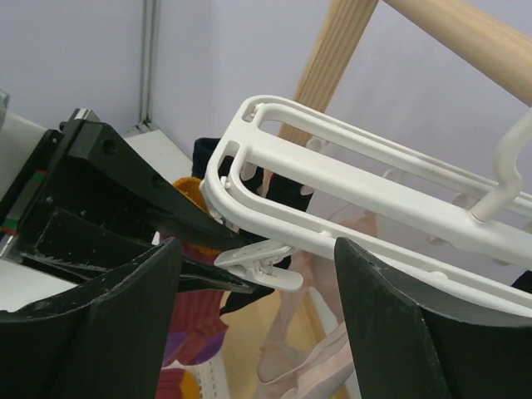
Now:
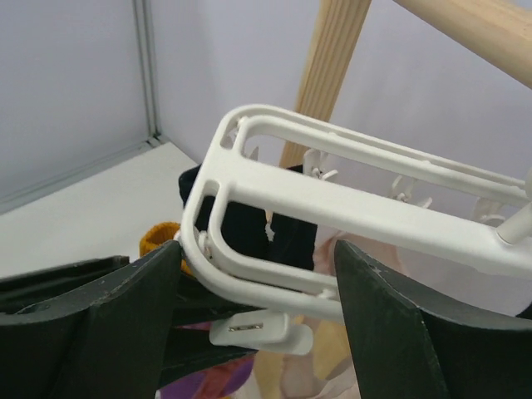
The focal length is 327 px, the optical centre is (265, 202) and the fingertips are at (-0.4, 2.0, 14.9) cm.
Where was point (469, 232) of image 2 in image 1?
[447, 210]
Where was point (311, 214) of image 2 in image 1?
[313, 180]
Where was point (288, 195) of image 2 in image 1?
[297, 163]
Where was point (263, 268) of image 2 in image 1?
[273, 206]
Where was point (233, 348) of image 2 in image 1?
[233, 275]
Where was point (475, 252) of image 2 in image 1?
[453, 227]
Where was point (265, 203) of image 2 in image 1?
[275, 166]
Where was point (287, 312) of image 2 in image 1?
[286, 245]
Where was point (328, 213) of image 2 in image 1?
[329, 180]
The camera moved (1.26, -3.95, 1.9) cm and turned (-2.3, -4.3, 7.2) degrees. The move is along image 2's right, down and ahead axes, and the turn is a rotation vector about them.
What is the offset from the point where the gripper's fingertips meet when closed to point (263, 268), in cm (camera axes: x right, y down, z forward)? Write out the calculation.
Same point in image 1: (273, 206)
Lens distortion: small
Corrected for the turn = (273, 206) rotated by (2.3, 4.3, -7.2) degrees = (297, 190)
Disparity in y = 190 - 268 = -78 px
Pixels from centre = 190 - 202 = -12 px
Depth = (focal length · move down - pixels from centre · move ahead) / disparity = (327 · (-3.95) - (-12) · 1.9) / (-78) = (-1291.65 - (-22.8)) / (-78) = -1268.85 / (-78) = 16.3 cm
Right of the camera = (x - centre x) · depth / focal length = (263 - 265) · 16.3 / 327 = -0.1 cm
Down from the camera = (y - centre y) · depth / focal length = (268 - 202) · 16.3 / 327 = 3.3 cm
Offset = (right, down, depth) - fingertips = (-0.1, 3.3, 16.3) - (-0.4, 2.0, 14.9) = (0.3, 1.3, 1.4) cm
Between the fingers? no
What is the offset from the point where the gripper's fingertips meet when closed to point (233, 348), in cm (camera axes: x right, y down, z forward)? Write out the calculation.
Same point in image 1: (233, 275)
Lens distortion: small
Corrected for the turn = (233, 275) rotated by (2.3, 4.3, -7.2) degrees = (266, 263)
Disparity in y = 263 - 348 = -85 px
Pixels from centre = 263 - 202 = 61 px
Depth = (focal length · move down - pixels from centre · move ahead) / disparity = (327 · (-3.95) - 61 · 1.9) / (-85) = (-1291.65 - 115.9) / (-85) = -1407.55 / (-85) = 16.6 cm
Right of the camera = (x - centre x) · depth / focal length = (233 - 265) · 16.6 / 327 = -1.6 cm
Down from the camera = (y - centre y) · depth / focal length = (348 - 202) · 16.6 / 327 = 7.4 cm
Offset = (right, down, depth) - fingertips = (-1.6, 7.4, 16.6) - (-0.4, 2.0, 14.9) = (-1.2, 5.4, 1.7) cm
Between the fingers? no
